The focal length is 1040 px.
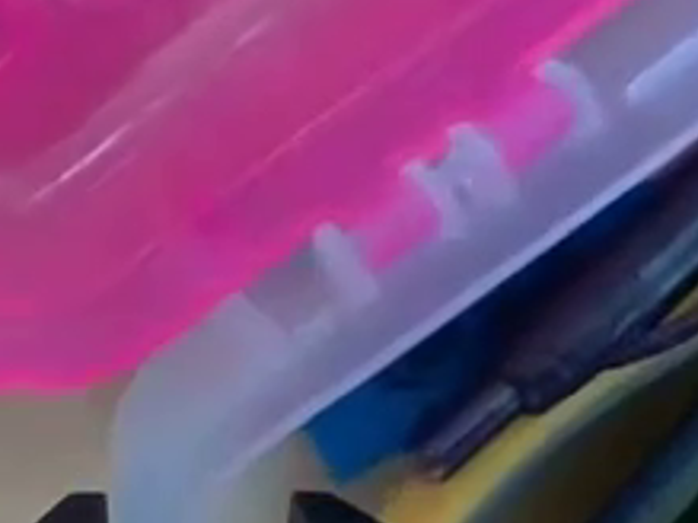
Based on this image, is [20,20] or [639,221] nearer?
[20,20]

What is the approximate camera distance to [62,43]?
0.103 metres

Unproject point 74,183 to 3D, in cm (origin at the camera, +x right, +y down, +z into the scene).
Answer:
(-2.9, -0.8, 10.6)

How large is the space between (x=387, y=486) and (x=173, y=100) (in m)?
0.049

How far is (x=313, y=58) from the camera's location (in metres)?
0.112

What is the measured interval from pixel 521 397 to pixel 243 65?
0.153 feet

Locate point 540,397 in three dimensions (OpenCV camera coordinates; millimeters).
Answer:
(20, 15, 119)

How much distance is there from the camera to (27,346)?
10.5 cm

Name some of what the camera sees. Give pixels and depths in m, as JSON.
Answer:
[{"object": "bright pink lid", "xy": [119, 43], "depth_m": 0.106}]

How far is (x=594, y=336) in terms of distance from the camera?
120 millimetres

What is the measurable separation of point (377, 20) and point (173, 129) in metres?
0.024

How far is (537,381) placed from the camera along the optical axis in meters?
0.119

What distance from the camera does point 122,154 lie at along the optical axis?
0.107 meters

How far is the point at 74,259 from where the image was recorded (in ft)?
0.348

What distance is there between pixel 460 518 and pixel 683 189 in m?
0.043

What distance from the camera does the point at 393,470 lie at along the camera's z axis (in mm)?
120
